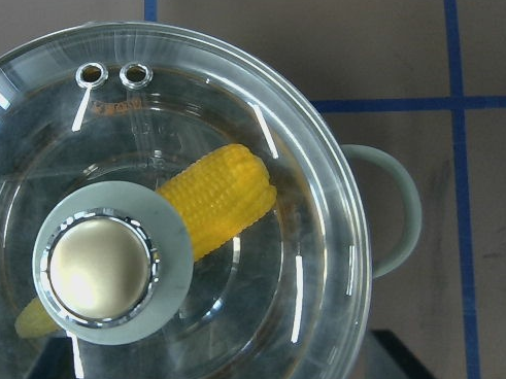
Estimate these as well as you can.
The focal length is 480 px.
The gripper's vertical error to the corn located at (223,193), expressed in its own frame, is 3.2 centimeters up.
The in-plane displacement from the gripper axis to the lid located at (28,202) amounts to 11.2 centimeters to the left and 2.1 centimeters up.
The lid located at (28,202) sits 19.2 centimeters from the gripper's fingertips.
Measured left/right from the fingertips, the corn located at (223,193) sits 1.2 centimeters to the right.
